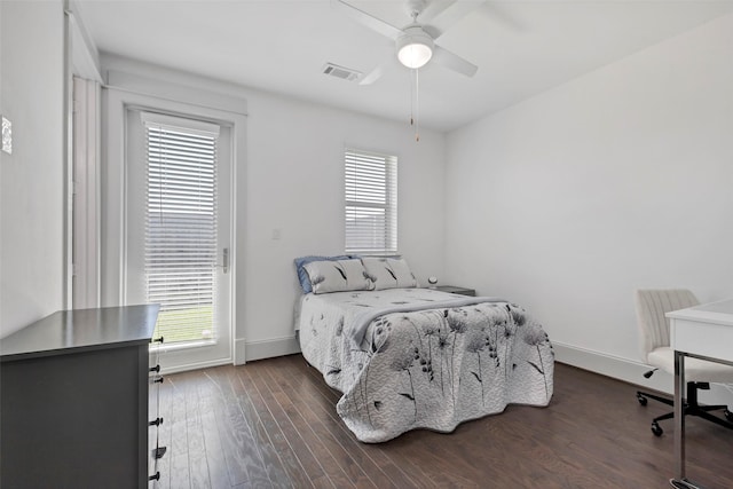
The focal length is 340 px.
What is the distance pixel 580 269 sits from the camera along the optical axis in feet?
9.96

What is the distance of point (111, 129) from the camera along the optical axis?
2664 millimetres

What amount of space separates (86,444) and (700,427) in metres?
3.11

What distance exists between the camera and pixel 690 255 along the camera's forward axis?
7.86ft

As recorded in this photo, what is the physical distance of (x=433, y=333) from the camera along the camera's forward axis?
209 cm

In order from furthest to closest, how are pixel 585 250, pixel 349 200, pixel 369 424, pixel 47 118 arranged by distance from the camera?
pixel 349 200 → pixel 585 250 → pixel 369 424 → pixel 47 118

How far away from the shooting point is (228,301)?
3.21 meters

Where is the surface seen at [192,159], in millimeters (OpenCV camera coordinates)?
(-1576, -770, 3047)

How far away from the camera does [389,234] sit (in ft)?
13.6

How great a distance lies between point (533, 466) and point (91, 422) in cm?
189

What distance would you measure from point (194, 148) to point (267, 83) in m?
0.91

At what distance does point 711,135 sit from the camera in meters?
2.31

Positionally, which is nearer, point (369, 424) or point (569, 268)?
point (369, 424)

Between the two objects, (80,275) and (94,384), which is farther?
(80,275)

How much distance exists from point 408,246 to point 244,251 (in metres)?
1.99

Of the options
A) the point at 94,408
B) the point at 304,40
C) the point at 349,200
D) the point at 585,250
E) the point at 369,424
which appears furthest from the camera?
the point at 349,200

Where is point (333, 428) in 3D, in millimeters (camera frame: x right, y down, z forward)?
(-198, 1121, 2039)

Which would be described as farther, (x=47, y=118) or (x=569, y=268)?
(x=569, y=268)

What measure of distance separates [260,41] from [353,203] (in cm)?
184

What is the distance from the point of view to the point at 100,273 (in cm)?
259

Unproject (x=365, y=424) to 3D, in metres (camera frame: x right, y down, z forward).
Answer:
(0.00, 1.05, 1.95)

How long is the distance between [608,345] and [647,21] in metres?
2.44

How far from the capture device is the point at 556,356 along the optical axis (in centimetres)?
324
